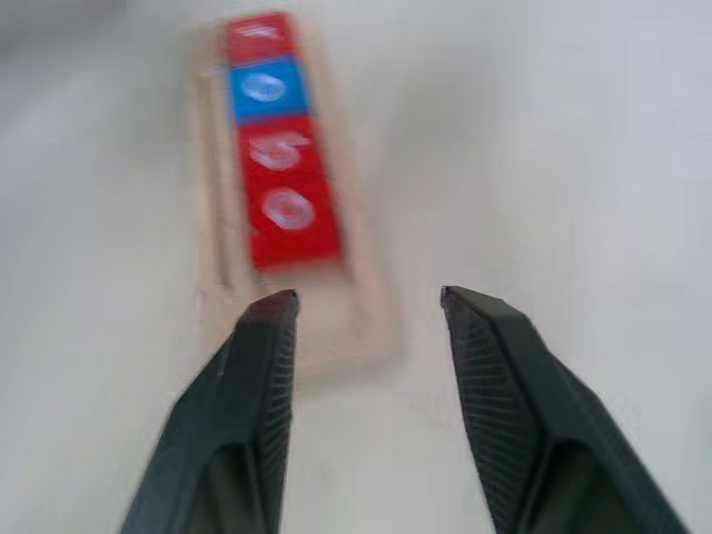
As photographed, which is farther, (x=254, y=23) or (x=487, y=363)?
(x=254, y=23)

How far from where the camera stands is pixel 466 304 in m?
0.085

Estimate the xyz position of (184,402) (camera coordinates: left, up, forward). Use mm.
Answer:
(24, -20, 64)

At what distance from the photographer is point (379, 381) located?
14.5 centimetres

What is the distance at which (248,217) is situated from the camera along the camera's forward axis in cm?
16.8

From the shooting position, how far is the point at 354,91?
207 mm

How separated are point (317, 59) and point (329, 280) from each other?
118 mm

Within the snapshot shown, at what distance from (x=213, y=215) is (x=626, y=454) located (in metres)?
0.160

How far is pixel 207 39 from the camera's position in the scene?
0.221 m

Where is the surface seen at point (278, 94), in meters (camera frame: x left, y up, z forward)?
(0.031, 0.076, 0.192)

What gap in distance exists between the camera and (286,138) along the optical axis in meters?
0.181

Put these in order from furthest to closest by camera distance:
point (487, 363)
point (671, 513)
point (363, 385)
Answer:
point (363, 385), point (487, 363), point (671, 513)

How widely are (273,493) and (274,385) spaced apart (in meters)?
0.016

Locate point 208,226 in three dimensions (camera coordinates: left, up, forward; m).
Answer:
(0.058, 0.017, 0.179)

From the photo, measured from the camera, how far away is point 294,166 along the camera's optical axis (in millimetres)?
175

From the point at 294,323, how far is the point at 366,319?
0.239 ft

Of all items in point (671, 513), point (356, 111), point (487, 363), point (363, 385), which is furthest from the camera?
point (356, 111)

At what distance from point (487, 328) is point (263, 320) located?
0.125ft

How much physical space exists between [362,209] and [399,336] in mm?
55

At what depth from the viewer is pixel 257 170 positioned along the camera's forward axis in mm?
175

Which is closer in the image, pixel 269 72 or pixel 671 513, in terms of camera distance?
pixel 671 513

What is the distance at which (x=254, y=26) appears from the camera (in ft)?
0.696
